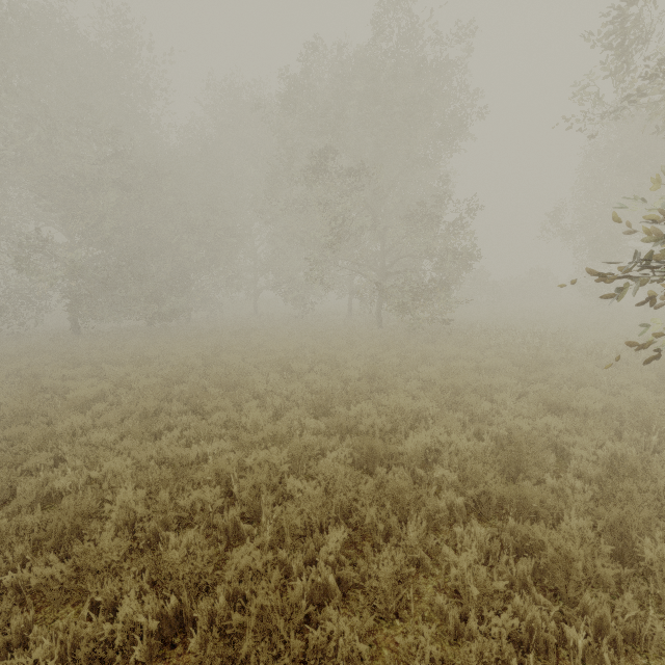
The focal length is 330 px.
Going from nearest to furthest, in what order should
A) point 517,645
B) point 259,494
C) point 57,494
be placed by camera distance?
point 517,645, point 259,494, point 57,494

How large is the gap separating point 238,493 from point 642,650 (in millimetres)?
4362

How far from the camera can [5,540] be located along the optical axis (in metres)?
3.80

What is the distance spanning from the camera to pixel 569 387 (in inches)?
337

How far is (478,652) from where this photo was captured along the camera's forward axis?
2.44 m

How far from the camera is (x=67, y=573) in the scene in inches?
132

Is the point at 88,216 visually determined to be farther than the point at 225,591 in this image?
Yes

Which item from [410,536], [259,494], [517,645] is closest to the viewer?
[517,645]

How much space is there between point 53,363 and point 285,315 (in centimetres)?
1688

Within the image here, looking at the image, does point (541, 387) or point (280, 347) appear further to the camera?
point (280, 347)

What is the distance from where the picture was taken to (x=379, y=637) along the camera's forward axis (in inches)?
118

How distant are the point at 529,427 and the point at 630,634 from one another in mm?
3574

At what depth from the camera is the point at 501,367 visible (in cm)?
1013

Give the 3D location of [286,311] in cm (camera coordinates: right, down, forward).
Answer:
(-468, -216, 3369)

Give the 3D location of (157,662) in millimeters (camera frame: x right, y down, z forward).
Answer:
(-1512, 2849, 2871)

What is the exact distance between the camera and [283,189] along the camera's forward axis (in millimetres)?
18875

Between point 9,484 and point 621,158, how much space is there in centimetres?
2590

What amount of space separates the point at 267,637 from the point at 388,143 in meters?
18.4

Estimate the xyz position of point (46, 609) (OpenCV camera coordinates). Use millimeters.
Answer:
(-2933, 2837, 3406)

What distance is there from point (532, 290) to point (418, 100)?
28.1 m

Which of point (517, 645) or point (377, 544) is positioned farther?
point (377, 544)

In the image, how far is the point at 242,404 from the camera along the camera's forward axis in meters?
8.24

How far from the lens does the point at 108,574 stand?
3.29 metres
